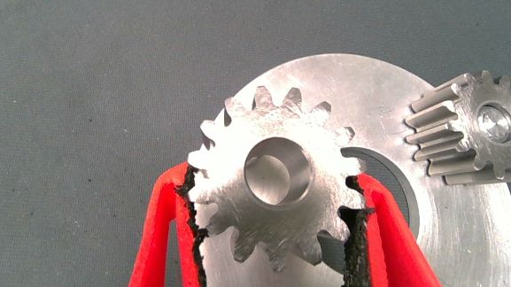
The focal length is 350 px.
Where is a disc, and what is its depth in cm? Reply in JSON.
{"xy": [369, 100], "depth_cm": 14.8}
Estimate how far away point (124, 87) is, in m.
0.146
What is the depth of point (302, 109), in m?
0.086
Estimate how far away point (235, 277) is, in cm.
12.1
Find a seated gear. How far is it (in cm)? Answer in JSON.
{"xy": [471, 130], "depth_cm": 12.0}
